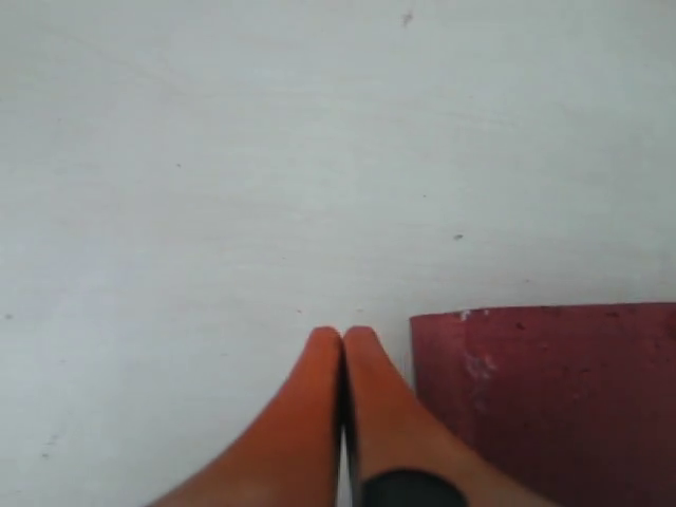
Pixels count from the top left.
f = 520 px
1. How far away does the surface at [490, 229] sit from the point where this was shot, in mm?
Somewhere near 193mm.
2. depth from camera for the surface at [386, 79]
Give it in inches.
Close to 7.9in.
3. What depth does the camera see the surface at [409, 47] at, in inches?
The depth is 8.1in.
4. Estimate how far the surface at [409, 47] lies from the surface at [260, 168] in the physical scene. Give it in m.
That's roughly 0.078m.
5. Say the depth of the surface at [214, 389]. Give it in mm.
Close to 166mm.
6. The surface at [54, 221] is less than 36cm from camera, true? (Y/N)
Y.
